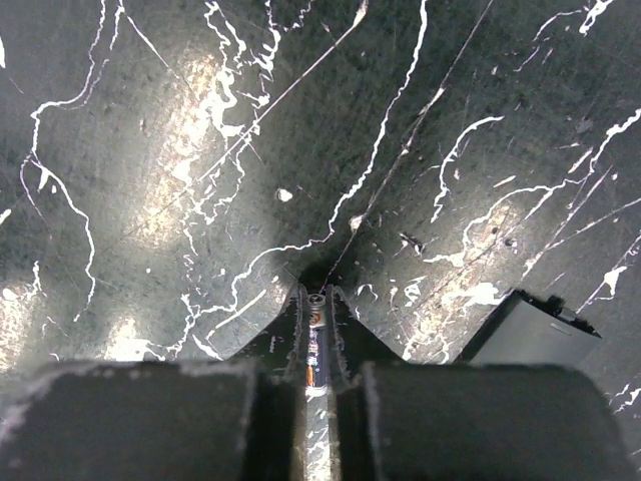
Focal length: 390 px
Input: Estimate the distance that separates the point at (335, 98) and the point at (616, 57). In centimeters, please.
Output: about 8.5 cm
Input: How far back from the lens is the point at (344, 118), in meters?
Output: about 0.127 m
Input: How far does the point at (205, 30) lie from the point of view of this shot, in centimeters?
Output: about 11.9 cm
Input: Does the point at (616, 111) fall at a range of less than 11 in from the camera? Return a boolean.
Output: true
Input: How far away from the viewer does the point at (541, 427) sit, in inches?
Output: about 1.2 in
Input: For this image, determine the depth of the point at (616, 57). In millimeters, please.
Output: about 116 mm
